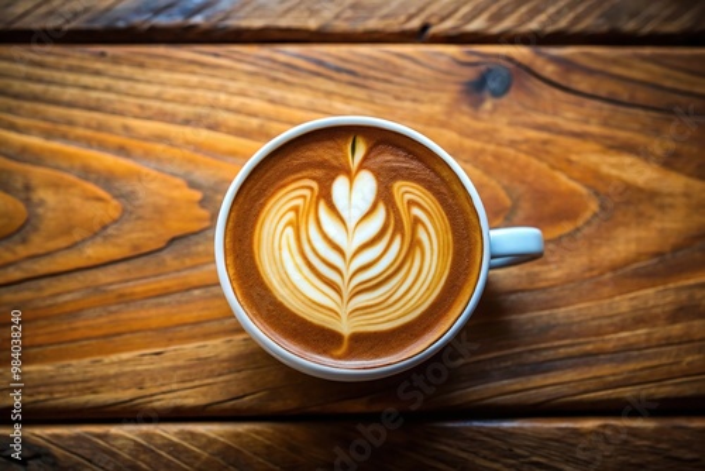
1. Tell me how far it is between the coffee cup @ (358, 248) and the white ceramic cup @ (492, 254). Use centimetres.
5.0
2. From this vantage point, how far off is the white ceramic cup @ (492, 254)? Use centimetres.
37.5
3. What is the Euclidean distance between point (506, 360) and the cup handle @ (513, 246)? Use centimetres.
5.3
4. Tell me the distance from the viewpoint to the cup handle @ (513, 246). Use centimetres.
37.6
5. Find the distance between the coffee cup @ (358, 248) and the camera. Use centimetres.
37.0
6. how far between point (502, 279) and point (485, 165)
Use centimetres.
4.7
